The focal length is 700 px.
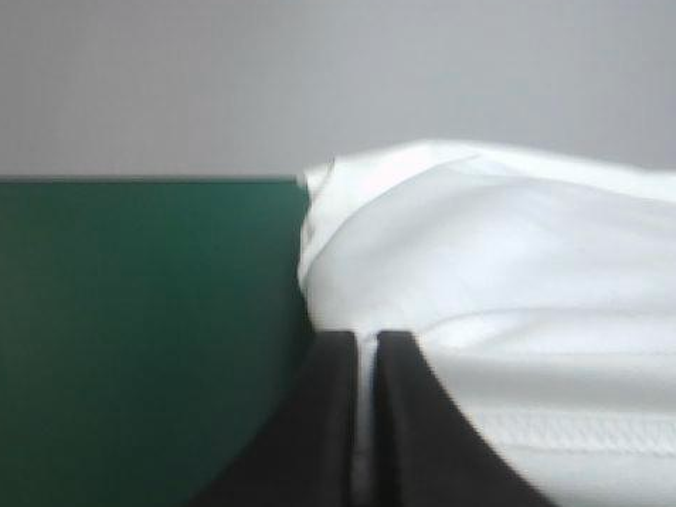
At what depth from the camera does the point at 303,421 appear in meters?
0.088

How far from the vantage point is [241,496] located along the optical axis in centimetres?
7.3

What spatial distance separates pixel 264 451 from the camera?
82 millimetres

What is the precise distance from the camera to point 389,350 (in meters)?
0.107

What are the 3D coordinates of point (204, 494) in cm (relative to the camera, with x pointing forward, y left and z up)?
(7.2, 1.3, -2.4)

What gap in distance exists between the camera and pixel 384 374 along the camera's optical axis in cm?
10.1

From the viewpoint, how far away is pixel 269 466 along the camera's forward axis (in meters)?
0.079

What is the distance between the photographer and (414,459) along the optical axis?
80 millimetres

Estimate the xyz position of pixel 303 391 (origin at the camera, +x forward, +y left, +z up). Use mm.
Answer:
(96, 4, -18)

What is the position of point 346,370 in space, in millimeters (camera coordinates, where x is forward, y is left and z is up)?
(102, -1, -17)

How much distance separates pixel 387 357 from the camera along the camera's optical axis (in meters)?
0.105

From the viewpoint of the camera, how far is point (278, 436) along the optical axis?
8.5cm
